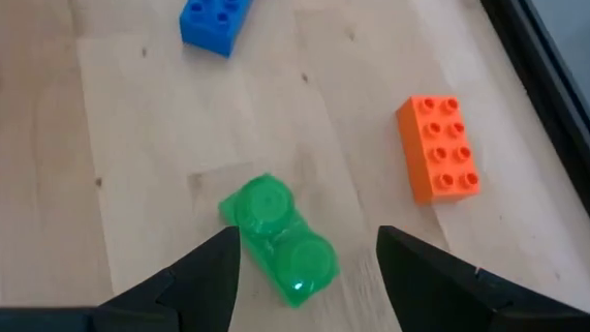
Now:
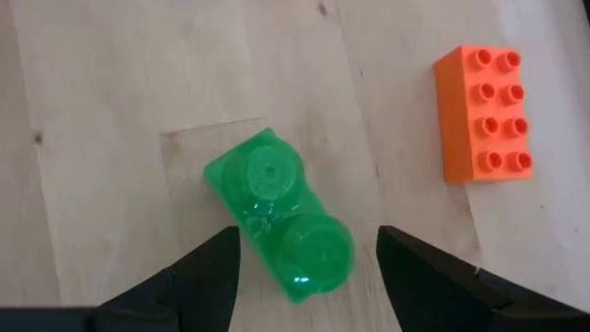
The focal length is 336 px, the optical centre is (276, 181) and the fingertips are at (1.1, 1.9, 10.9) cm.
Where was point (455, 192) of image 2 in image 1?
[424, 210]
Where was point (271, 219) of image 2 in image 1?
[272, 241]
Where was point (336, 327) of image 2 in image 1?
[335, 328]
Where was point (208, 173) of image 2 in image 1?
[223, 205]
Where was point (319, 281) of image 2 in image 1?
[310, 287]
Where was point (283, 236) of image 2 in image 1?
[281, 252]
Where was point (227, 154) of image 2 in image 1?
[238, 190]
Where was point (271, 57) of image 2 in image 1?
[268, 115]
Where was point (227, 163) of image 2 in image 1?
[237, 197]
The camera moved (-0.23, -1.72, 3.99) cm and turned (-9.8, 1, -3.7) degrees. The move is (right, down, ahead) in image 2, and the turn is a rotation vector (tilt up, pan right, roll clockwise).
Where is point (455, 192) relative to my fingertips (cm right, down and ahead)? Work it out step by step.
Match in image 1: (424, 210)
Lens distortion: small
Without the rotation = (424, 210) rotated by (9.8, -1, 3.7) degrees = (416, 162)
Disparity in x = 416 - 455 = -39 px
Pixels from centre = 416 - 276 = 140 px
Depth = (focal length × move right - pixels from centre × move ahead) / disparity = (336 × (-0.23) - 140 × 3.99) / (-39) = (-77.28 - 558.6) / (-39) = -635.88 / (-39) = 16.3 cm
Right of the camera = (x - centre x) × depth / focal length = (455 - 276) × 16.3 / 336 = 8.7 cm
Down from the camera = (y - centre y) × depth / focal length = (192 - 181) × 16.3 / 336 = 0.5 cm
Offset = (right, down, depth) - fingertips = (8.7, 0.5, 16.3) - (1.1, 1.9, 10.9) = (7.6, -1.4, 5.4) cm
Would the fingertips close on that exact spot? no
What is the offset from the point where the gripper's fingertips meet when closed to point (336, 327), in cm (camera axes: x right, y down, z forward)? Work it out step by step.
Match in image 1: (335, 328)
Lens distortion: small
Without the rotation = (335, 328) rotated by (9.8, -1, 3.7) degrees = (319, 266)
Disparity in y = 266 - 327 = -61 px
Pixels from centre = 266 - 181 = 85 px
Depth = (focal length × move down - pixels from centre × move ahead) / disparity = (336 × (-1.72) - 85 × 3.99) / (-61) = (-577.92 - 339.15) / (-61) = -917.07 / (-61) = 15.0 cm
Right of the camera = (x - centre x) × depth / focal length = (336 - 276) × 15.0 / 336 = 2.7 cm
Down from the camera = (y - centre y) × depth / focal length = (327 - 181) × 15.0 / 336 = 6.5 cm
Offset = (right, down, depth) - fingertips = (2.7, 6.5, 15.0) - (1.1, 1.9, 10.9) = (1.6, 4.6, 4.1) cm
Would the fingertips close on that exact spot? no
